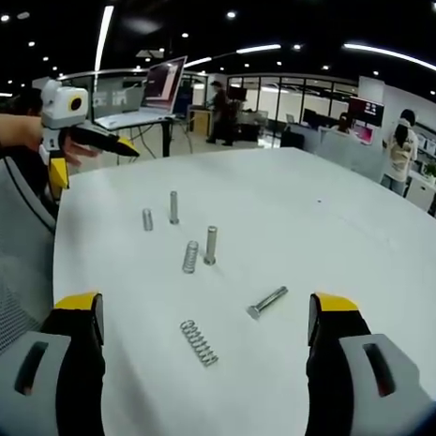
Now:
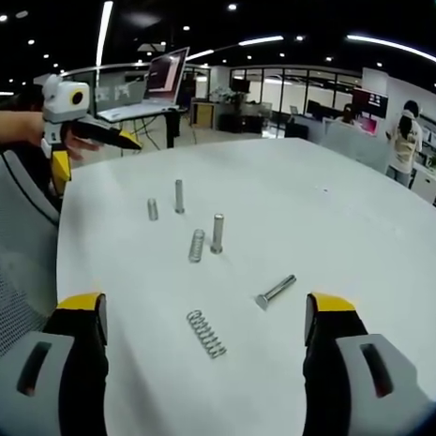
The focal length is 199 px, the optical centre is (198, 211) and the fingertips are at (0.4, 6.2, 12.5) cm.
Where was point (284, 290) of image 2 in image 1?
[276, 301]
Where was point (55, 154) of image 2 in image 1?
[53, 161]
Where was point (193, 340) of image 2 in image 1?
[187, 349]
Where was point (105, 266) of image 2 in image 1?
[101, 274]
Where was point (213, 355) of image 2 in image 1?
[206, 363]
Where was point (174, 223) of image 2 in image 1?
[169, 234]
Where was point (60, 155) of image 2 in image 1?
[58, 162]
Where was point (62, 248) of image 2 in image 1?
[58, 255]
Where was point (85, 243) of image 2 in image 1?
[81, 252]
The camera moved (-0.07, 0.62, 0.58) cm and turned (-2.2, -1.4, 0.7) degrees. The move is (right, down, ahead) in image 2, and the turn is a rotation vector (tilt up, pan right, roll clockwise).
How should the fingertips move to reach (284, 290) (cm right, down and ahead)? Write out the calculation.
Same point in image 1: (276, 301)
Lens distortion: too large to triangulate
Estimated depth: about 20.7 cm
Right of the camera: about 10.2 cm
Down from the camera: about 9.4 cm
Offset = (right, down, depth) - fingertips = (10.2, 9.4, 20.7) - (0.4, 6.2, 12.5) = (9.8, 3.2, 8.2) cm
If I closed now, would that point be between the fingertips? no
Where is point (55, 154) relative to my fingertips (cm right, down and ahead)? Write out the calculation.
Same point in image 1: (53, 161)
Lens distortion: too large to triangulate
Estimated depth: about 21.4 cm
Right of the camera: about -19.8 cm
Down from the camera: about -7.9 cm
Offset = (right, down, depth) - fingertips = (-19.8, -7.9, 21.4) - (0.4, 6.2, 12.5) = (-20.2, -14.1, 8.9) cm
If I closed now, would that point be between the fingertips? no
